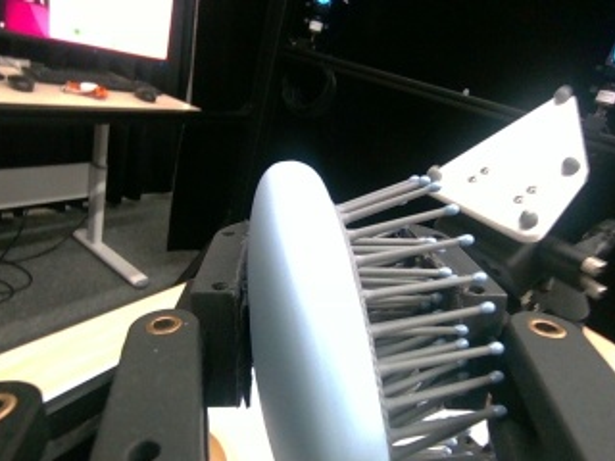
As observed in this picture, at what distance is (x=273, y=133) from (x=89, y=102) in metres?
0.654

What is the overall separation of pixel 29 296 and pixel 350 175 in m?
1.220

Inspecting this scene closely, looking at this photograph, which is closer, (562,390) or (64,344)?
(562,390)

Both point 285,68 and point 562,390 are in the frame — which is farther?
point 285,68

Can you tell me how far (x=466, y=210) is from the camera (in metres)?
0.177

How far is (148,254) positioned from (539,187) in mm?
1890

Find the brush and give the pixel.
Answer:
(308,325)

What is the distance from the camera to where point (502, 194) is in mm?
174

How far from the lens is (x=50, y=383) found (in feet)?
1.391

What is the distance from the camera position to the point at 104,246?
5.819 feet

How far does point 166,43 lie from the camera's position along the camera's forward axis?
1.609 meters

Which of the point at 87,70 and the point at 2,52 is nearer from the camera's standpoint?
the point at 2,52

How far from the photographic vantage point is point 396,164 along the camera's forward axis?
1369mm

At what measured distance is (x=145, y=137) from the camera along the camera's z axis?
212.4cm

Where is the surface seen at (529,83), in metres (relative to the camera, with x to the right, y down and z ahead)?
(0.596, -0.395, 1.136)

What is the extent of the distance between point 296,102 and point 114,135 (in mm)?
1008

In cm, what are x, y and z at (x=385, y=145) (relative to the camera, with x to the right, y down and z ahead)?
(25.5, -28.1, 138.0)

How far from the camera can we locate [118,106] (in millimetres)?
1155
